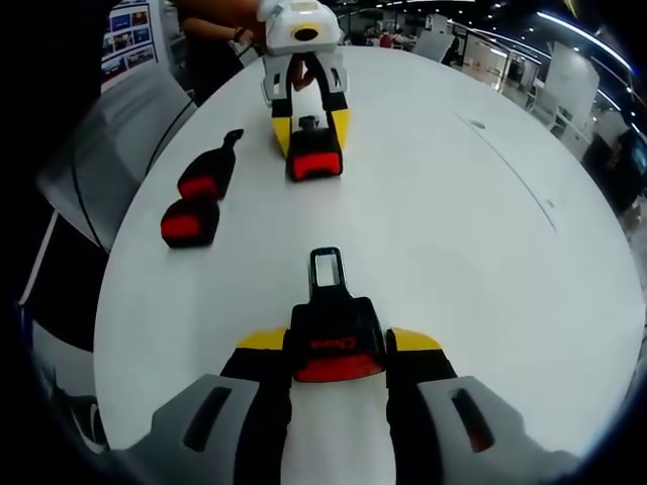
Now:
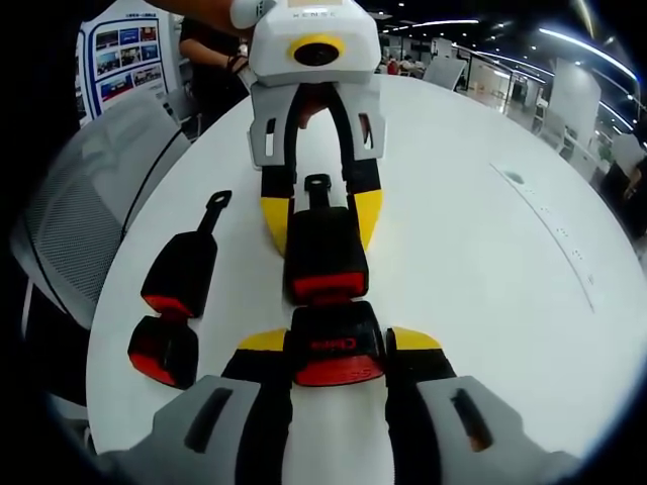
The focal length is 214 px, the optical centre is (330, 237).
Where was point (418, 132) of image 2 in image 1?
[397, 90]
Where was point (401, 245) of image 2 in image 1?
[374, 150]
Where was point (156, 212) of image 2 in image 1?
[175, 154]
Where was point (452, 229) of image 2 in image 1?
[416, 145]
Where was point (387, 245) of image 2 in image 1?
[363, 150]
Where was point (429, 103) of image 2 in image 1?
[413, 71]
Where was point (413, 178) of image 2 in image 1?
[388, 117]
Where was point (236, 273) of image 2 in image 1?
[250, 171]
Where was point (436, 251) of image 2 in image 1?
[401, 155]
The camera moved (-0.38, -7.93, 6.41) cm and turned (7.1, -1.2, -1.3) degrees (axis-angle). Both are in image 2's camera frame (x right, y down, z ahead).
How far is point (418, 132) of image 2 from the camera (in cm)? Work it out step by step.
Match in image 1: (397, 90)
Lens distortion: too large to triangulate
Estimated depth ≈ 37.8 cm
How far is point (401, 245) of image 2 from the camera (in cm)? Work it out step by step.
Match in image 1: (374, 150)
Lens distortion: too large to triangulate
Estimated depth ≈ 18.4 cm
